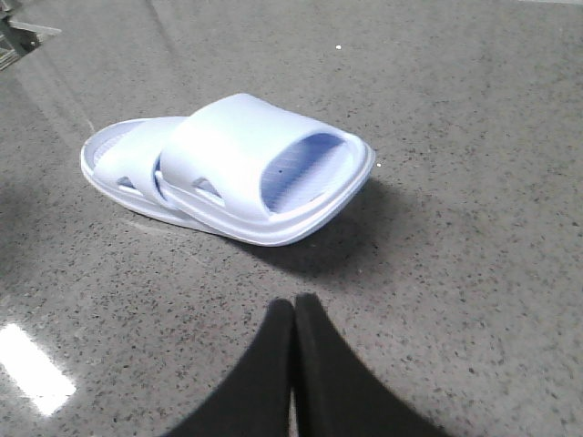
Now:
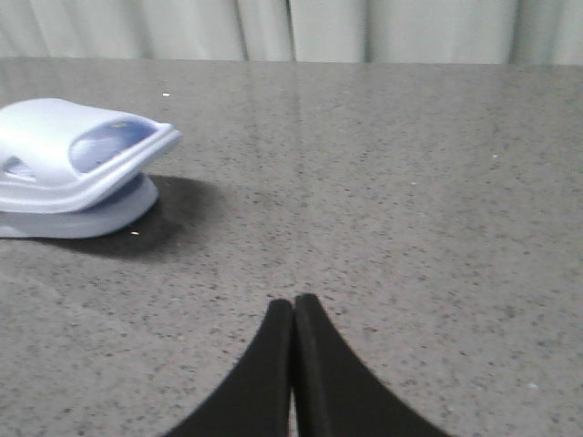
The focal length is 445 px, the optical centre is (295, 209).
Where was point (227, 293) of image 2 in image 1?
[420, 354]
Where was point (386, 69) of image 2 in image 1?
out of view
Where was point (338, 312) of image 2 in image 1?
[563, 420]
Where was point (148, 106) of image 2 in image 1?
[319, 64]
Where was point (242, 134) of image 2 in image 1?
[431, 115]
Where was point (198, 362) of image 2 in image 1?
out of view
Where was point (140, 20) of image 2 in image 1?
out of view
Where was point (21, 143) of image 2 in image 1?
[214, 167]
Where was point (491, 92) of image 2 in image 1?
out of view
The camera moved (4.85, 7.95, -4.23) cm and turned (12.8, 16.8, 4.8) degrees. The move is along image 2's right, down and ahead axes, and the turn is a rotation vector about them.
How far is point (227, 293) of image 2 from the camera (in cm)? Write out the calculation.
In image 1: (420, 354)
Lens distortion: small
With the camera's turn undone = (420, 354) rotated by (-12.8, -16.8, -4.8) degrees = (308, 459)
Parallax in y = 459 - 293 = 166 px
Pixels from centre = 459 - 209 = 250 px
Depth = (focal length × move down - pixels from centre × move ahead) / parallax = (445 × 7.95 - 250 × (-4.23)) / 166 = (3537.75 - (-1057.5)) / 166 = 4595.25 / 166 = 27.7 cm
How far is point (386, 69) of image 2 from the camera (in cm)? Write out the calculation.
In image 1: out of view, so can't triangulate
Estimated depth ≈ 53.9 cm
